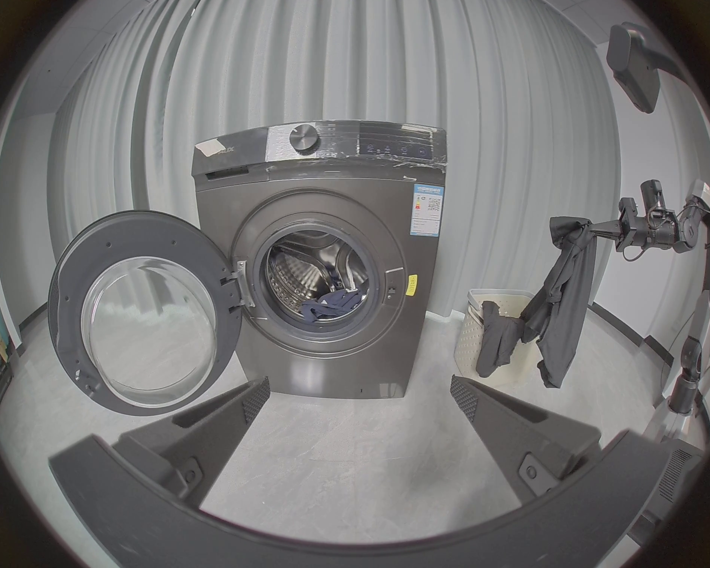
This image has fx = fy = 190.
Is the separation between point (297,456) and the camera under 800 millimeters?

Yes.

How far back from the lens is point (365,371) (millimeters)? Leave out the unit.

592

Work out how far point (441,442) is from the camera's viewpoint. (Unit: millimeters) Leave out the unit.

502

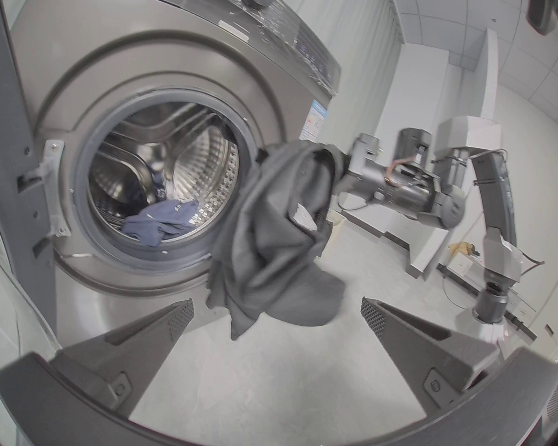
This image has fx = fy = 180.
Is the separation between point (156,127) and the camera under 200 millimeters?

No.

How far back from the lens is point (379,99) (millimeters)? Leave out the unit.

1597

Work out how far point (416,270) is from the camera's viewpoint. (Unit: millimeters) Leave out the unit.

1482

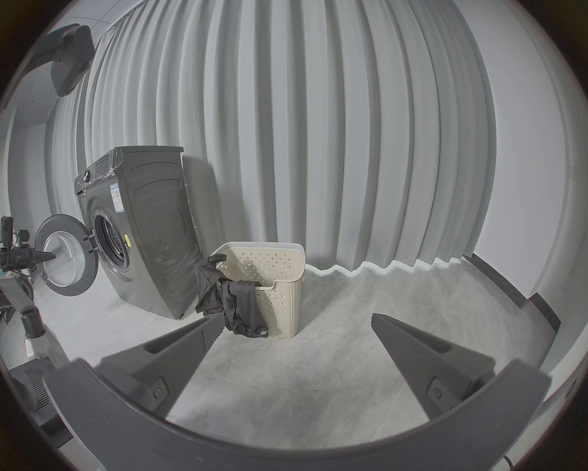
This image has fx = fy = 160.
Is the separation between point (243,265) and the camera under 500 millimeters?

No.

How far back from the lens is point (346,287) (millimeters)? Leave out the unit.

930

Work out how far point (161,275) is from the camera's viewpoint. (Unit: millimeters) Leave out the unit.

593

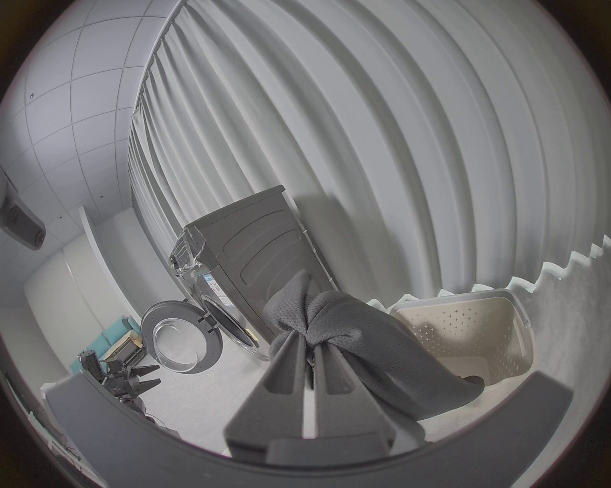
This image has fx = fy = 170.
Is the separation between point (343,163) and the camera under 1400 millimeters?

Yes.

How far back from the lens is point (442,138) (millimeters)? Leave out the unit.

388

Work out how far point (448,299) is from the camera's viewpoint. (Unit: millimeters) Leave out the unit.

371

